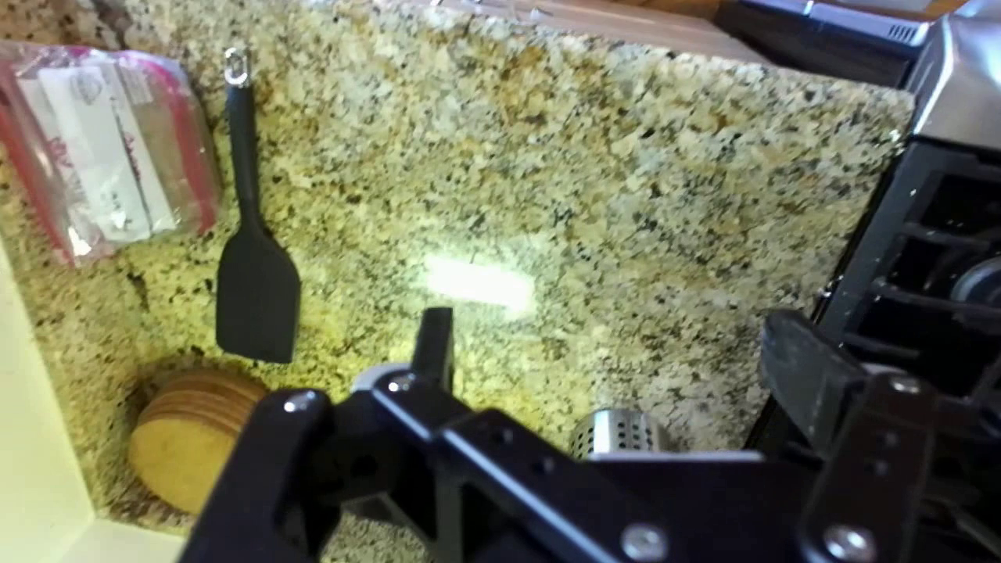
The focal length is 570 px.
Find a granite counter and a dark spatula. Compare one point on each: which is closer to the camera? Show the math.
Granite counter: pixel (586, 172), depth ≈ 52.6 cm
Dark spatula: pixel (258, 297), depth ≈ 63.7 cm
Compare the depths: 52.6 < 63.7
Closer to the camera: granite counter
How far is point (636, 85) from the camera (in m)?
0.48
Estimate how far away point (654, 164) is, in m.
0.51
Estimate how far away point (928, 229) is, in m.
0.49
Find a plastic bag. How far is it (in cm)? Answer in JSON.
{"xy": [109, 148], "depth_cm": 49.8}
